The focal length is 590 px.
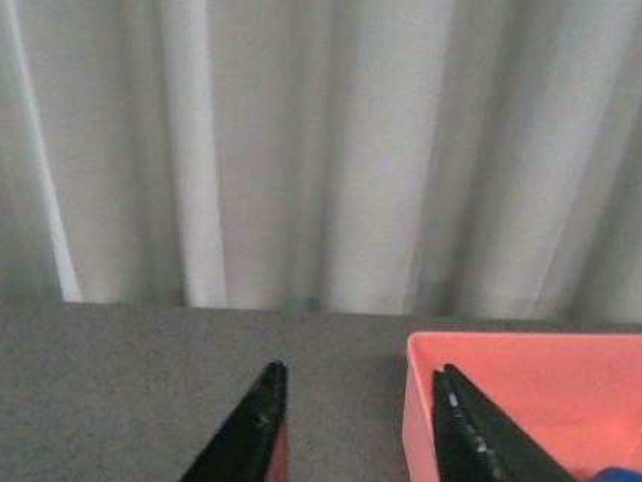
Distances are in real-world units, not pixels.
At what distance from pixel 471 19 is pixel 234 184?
253 mm

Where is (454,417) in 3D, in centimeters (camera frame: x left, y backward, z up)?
(-1.9, -8.4, -2.5)

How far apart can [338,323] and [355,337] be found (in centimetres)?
2.9

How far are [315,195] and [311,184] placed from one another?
1.5cm

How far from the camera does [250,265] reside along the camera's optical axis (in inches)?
24.30

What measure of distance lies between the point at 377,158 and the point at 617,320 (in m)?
0.352

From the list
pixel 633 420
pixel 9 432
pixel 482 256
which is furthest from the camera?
pixel 482 256

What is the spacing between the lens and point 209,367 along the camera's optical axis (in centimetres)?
55.6

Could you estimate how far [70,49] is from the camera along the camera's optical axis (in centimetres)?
48.8

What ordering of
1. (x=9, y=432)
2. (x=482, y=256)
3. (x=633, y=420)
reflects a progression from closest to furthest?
(x=9, y=432), (x=633, y=420), (x=482, y=256)

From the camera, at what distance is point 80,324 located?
596mm

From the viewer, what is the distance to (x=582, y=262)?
66.2 cm

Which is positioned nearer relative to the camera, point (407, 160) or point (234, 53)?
point (234, 53)

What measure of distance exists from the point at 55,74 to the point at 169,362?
0.914 ft

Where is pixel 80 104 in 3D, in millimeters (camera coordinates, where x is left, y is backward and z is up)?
(214, -515, 122)

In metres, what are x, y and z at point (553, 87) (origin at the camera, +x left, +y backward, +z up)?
(-0.200, -0.514, 0.132)

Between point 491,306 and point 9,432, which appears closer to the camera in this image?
point 9,432

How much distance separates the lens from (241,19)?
1.561 ft

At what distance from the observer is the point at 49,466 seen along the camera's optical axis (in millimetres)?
453

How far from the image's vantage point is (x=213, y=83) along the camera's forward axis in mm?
491

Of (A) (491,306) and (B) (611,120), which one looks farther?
(A) (491,306)

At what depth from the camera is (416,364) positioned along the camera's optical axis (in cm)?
43.2

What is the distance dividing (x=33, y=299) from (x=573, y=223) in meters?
0.602
